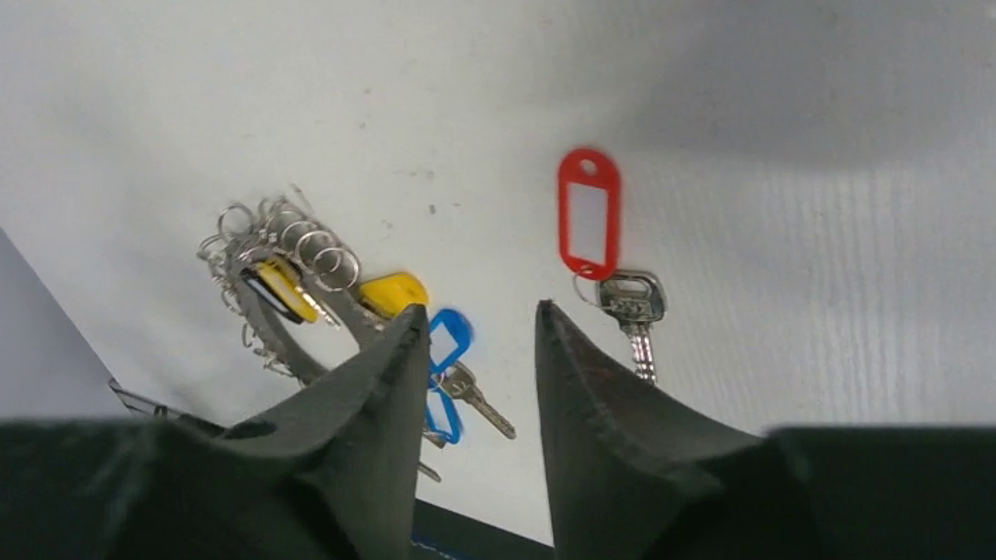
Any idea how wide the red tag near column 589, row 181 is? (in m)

About 0.021 m.

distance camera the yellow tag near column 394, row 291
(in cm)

About 28.2 cm.

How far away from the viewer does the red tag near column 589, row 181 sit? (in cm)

About 18.9 cm.

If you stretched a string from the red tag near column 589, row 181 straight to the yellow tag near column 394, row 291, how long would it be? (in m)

About 0.128 m.

